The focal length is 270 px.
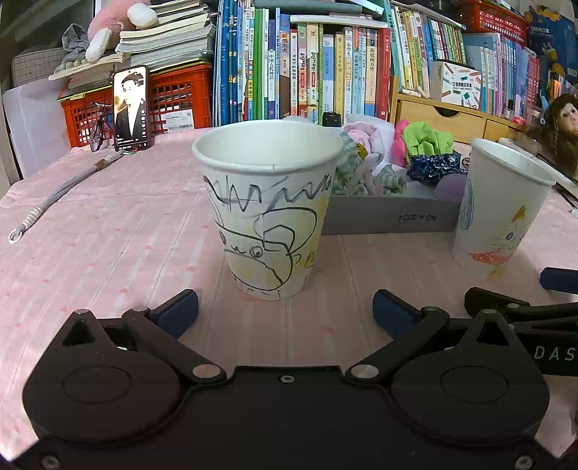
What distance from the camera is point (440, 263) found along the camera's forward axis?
18.0 cm

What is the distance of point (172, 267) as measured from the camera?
0.178m

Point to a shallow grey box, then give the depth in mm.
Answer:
(390, 217), 201 mm

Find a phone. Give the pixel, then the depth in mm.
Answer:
[131,109], 403 mm

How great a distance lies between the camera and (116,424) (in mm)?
35

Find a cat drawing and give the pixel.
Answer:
(509, 235)

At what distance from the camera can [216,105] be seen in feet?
1.600

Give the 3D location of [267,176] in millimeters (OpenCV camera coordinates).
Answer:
(-8, -20, 104)

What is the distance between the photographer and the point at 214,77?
45.5cm

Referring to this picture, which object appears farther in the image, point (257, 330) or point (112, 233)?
point (112, 233)

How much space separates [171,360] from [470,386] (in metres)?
0.077

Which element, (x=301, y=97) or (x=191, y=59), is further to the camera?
(x=301, y=97)

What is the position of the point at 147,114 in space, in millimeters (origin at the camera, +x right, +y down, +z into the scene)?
(-255, -206, 414)

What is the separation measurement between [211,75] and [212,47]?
5.8cm

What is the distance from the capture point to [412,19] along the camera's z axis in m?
0.426

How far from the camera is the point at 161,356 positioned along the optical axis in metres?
0.064

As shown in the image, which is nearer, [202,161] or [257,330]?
[202,161]

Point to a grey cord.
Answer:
[61,188]

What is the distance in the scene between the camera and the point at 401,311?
0.111 metres

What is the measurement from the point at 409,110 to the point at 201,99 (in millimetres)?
418

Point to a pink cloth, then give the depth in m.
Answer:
(108, 224), 0.222 m

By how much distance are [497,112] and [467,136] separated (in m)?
0.140
